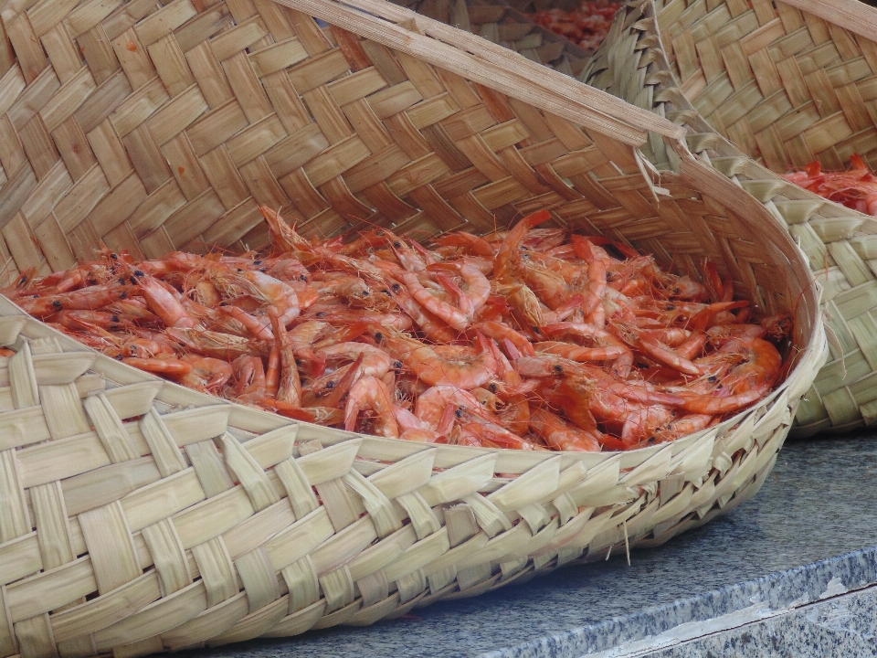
Need depth of the pink shrimp near (x=562, y=433) from the camera. [cm] Don't use digits.
Sixty-seven centimetres.

How far into the scene is the orange shrimp near (x=438, y=365), counting from the camera, in cm? Don't use digits.
Sixty-nine centimetres.

Quick one: depth of the spot at (x=30, y=467), in cm? Don't use digits.
Fifty-two centimetres.

How far does the pink shrimp near (x=562, y=433) sit from the spot at (x=518, y=311), in cm? Don't use digits.
Twelve centimetres.

Relative to the camera, is the spot at (x=518, y=311) nearer than the spot at (x=364, y=450)? Return a boolean.
False

Depth estimate for the spot at (x=174, y=107), please. [cm] Don't use digits.
Eighty centimetres.

In three-dimensional space, how far apart are the orange shrimp near (x=438, y=365) and the spot at (x=364, y=450), in cm? Don't use digits.
Fourteen centimetres.

